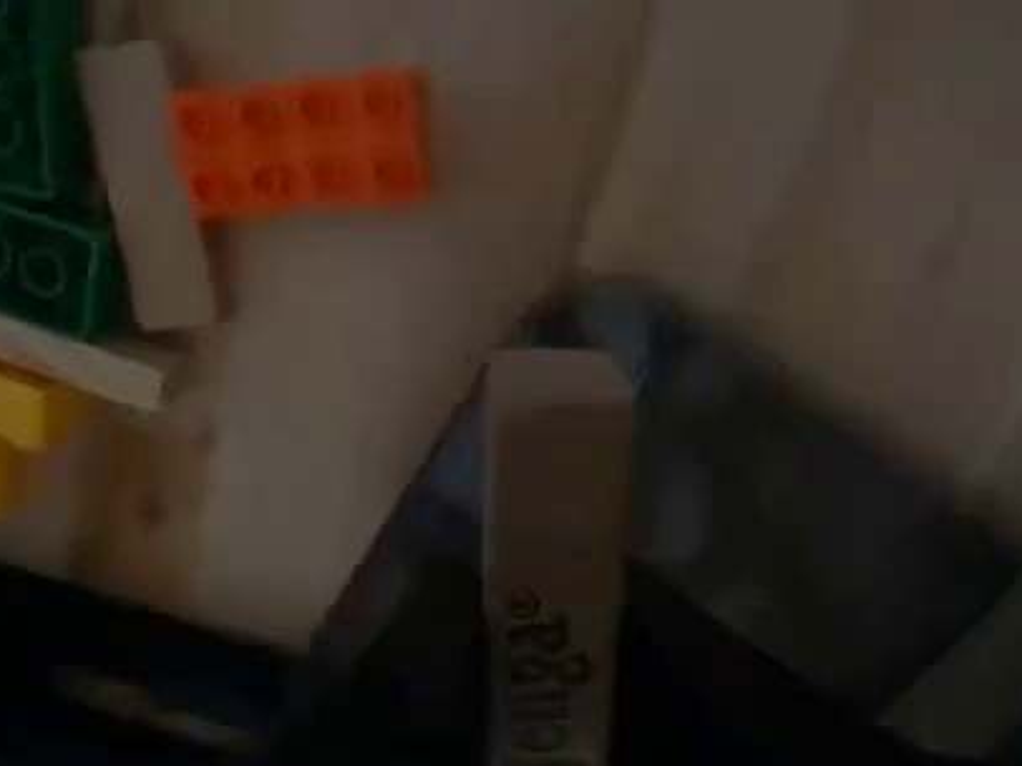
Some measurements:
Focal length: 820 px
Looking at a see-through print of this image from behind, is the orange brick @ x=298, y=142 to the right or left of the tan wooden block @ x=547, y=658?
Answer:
right
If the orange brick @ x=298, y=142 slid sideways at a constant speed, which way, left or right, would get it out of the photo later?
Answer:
right
